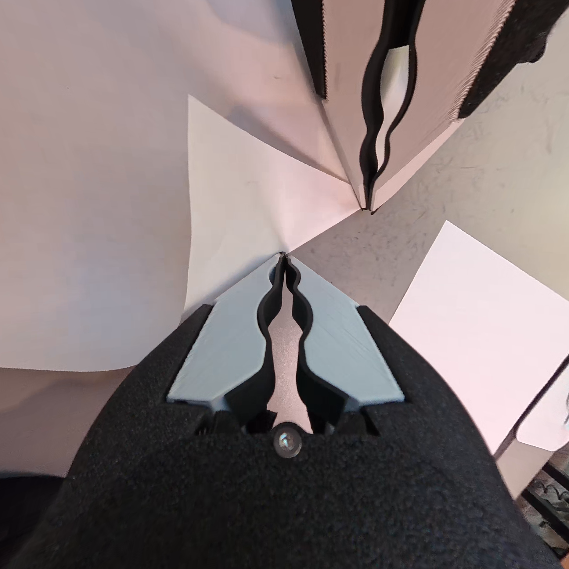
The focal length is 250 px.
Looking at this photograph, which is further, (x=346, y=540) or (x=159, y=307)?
(x=159, y=307)

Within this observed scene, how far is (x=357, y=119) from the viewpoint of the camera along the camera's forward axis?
0.111 meters

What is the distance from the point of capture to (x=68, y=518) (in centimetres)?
4.5

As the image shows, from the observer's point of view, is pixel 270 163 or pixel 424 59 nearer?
pixel 424 59

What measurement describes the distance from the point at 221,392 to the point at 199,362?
0.013m

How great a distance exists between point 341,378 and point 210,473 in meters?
0.039

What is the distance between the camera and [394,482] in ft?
0.150

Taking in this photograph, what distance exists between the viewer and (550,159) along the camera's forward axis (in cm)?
19.0

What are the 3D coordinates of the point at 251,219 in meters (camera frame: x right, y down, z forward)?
(-0.019, -0.037, 0.141)

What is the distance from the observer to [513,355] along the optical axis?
0.266m

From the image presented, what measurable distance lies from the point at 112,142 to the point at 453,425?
6.43 inches

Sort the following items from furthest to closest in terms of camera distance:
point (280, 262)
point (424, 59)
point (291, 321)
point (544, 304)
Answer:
point (544, 304) > point (291, 321) > point (280, 262) > point (424, 59)

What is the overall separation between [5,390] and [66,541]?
0.480ft

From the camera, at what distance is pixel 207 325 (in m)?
0.087

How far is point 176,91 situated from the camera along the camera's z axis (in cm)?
11.3

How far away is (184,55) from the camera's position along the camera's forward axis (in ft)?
0.361

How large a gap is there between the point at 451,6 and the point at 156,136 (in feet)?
0.391

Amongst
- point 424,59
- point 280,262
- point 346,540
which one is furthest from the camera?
point 280,262

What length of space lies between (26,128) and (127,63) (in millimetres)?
50

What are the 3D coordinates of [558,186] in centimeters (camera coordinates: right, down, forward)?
(22.7, -8.1, 20.2)

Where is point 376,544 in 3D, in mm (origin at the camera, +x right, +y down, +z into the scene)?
(15, 42, 39)

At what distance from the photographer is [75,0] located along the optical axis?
0.096 metres

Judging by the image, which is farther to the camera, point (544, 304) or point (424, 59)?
point (544, 304)
